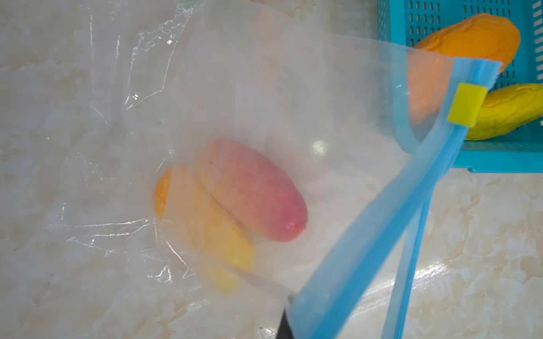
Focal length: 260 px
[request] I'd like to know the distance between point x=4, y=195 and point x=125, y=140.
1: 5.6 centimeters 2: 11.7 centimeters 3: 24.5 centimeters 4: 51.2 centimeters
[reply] 2
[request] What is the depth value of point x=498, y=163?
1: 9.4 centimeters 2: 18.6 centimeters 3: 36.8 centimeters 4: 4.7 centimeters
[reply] 2
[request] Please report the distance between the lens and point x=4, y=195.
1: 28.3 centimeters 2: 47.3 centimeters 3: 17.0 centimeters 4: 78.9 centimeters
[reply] 1
